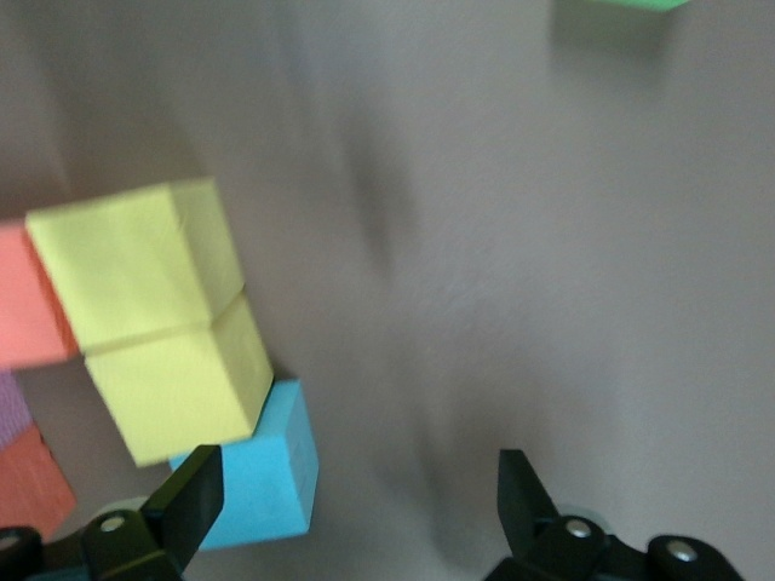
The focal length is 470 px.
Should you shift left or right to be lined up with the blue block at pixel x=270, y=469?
left
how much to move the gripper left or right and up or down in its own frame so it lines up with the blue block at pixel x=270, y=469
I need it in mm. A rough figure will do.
left 50 mm; down 31 mm
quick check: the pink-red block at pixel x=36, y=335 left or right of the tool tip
left
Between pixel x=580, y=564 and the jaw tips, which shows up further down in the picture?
pixel x=580, y=564
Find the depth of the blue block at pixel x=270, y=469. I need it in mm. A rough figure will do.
approximately 235 mm
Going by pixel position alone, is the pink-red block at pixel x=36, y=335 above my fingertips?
yes
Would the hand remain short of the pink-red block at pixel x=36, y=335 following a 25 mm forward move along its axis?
yes
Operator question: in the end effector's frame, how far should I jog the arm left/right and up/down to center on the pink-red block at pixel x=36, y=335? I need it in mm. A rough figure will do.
left 146 mm; up 41 mm
